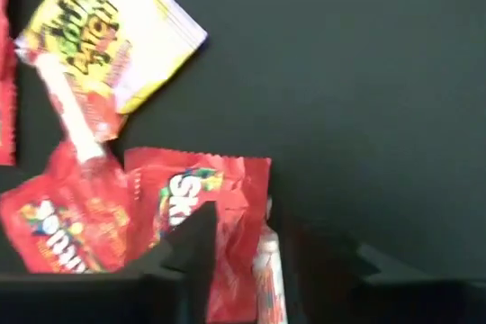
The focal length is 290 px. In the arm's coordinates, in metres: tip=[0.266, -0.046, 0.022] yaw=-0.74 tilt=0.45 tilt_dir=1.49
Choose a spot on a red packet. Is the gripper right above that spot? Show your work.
Red packet: at (235, 209)
Going straight down, the gripper lands at: (260, 209)
Error right in the image ~ -0.010 m
Error up in the image ~ 0.000 m
Image right, in the arm's axes = (cos(yaw), sin(yaw)) = (cos(-0.74), sin(-0.74)) = (0.738, -0.674)
Image up, in the arm's axes = (-sin(yaw), cos(yaw)) = (0.674, 0.738)
Move = error right * image right + error up * image up = -0.010 * (0.738, -0.674) + 0.000 * (0.674, 0.738) = (-0.007, 0.007) m
Target = tip + move = (0.266, -0.046) + (-0.007, 0.007) = (0.259, -0.039) m
Distance to move = sqrt((-0.007)**2 + 0.007**2) = 0.010 m
Lined up (within 0.02 m)? 0.010 < 0.02, so yes
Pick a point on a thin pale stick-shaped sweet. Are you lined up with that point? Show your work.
Thin pale stick-shaped sweet: at (269, 269)
Going straight down, the gripper lands at: (260, 209)
Error right in the image ~ 0.003 m
Error up in the image ~ -0.026 m
Image right, in the arm's axes = (cos(yaw), sin(yaw)) = (cos(-0.74), sin(-0.74)) = (0.738, -0.674)
Image up, in the arm's axes = (-sin(yaw), cos(yaw)) = (0.674, 0.738)
Move = error right * image right + error up * image up = 0.003 * (0.738, -0.674) + (-0.026) * (0.674, 0.738) = (-0.015, -0.021) m
Target = tip + move = (0.266, -0.046) + (-0.015, -0.021) = (0.251, -0.067) m
Distance to move = sqrt((-0.015)**2 + (-0.021)**2) = 0.026 m
Lined up (within 0.02 m)? 0.026 >= 0.02, so no
